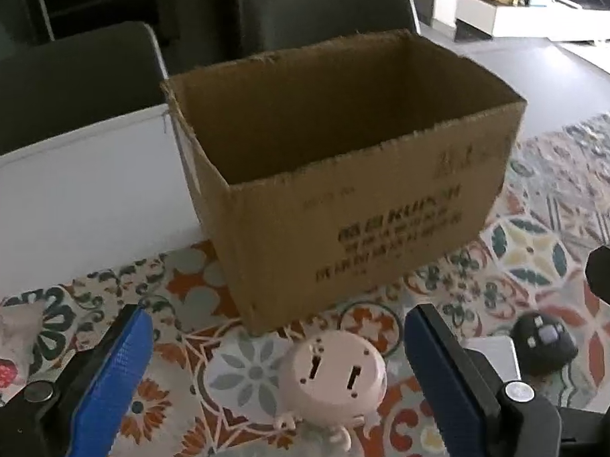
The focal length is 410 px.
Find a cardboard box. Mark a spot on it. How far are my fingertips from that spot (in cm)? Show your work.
Where the fingertips would meet: pixel (277, 310), depth: about 13.1 cm
Cardboard box: pixel (340, 163), depth: about 21.6 cm
Forward = object depth - fingertip depth = 21.6 - 13.1 = 8.5 cm
Right of the fingertips: about 3.3 cm
Down from the fingertips: about -5.6 cm
Total distance = sqrt(forward^2 + right^2 + down^2) = sqrt(8.5^2 + 3.3^2 + (-5.6)^2) = 10.7 cm
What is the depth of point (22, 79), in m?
0.545
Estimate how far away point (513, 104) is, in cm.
24.8
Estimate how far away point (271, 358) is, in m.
0.289
